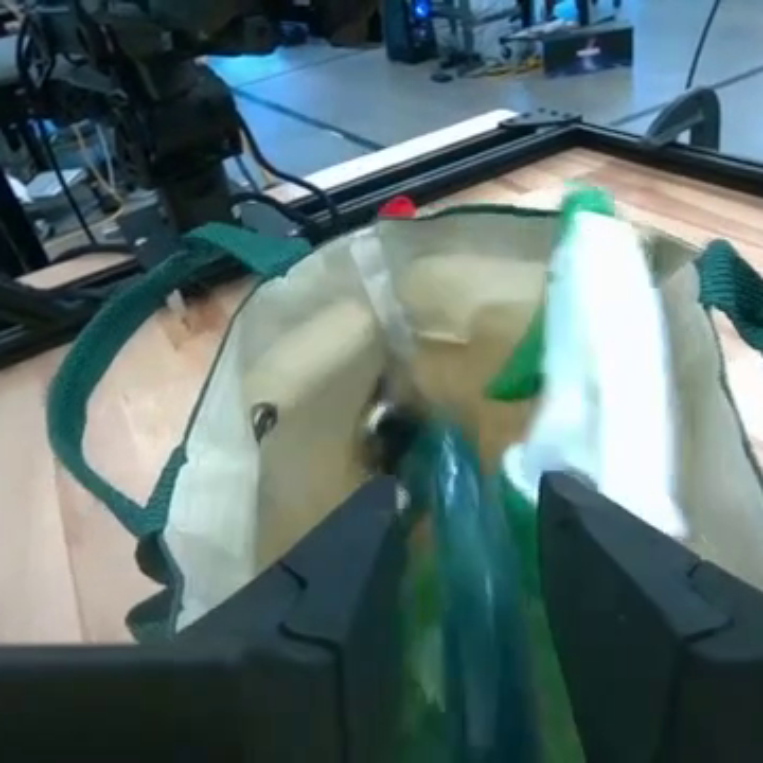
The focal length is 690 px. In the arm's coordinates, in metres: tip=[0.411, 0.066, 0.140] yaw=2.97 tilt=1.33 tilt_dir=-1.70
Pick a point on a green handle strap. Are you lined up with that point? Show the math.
Green handle strap: pixel (734, 289)
Where the gripper would land, going straight down: below the picture
Error right in the picture ≈ 0.069 m
Error up in the picture ≈ 0.071 m
Picture right, in the arm's axes = (cos(yaw), sin(yaw)) = (cos(2.97), sin(2.97)) = (-0.985, 0.171)
Picture up, in the arm's axes = (-sin(yaw), cos(yaw)) = (-0.171, -0.985)
Move = error right × picture right + error up × picture up = 0.069 × (-0.985, 0.171) + 0.071 × (-0.171, -0.985) = (-0.080, -0.058) m
New position = tip + move = (0.411, 0.066) + (-0.080, -0.058) = (0.331, 0.008) m
Distance to move = √((-0.080)² + (-0.058)²) = 0.099 m
Lined up (within 0.02 m)? 0.099 ≥ 0.02, so no
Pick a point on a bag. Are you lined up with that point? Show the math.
Bag: pixel (306, 327)
Where the gripper would land, going straight down: below the picture
Error right in the picture ≈ -0.033 m
Error up in the picture ≈ 0.062 m
Picture right, in the arm's axes = (cos(yaw), sin(yaw)) = (cos(2.97), sin(2.97)) = (-0.985, 0.171)
Picture up, in the arm's axes = (-sin(yaw), cos(yaw)) = (-0.171, -0.985)
Move = error right × picture right + error up × picture up = -0.033 × (-0.985, 0.171) + 0.062 × (-0.171, -0.985) = (0.022, -0.067) m
New position = tip + move = (0.411, 0.066) + (0.022, -0.067) = (0.433, -0.001) m
Distance to move = √(0.022² + (-0.067)²) = 0.071 m
Lined up (within 0.02 m)? 0.071 ≥ 0.02, so no
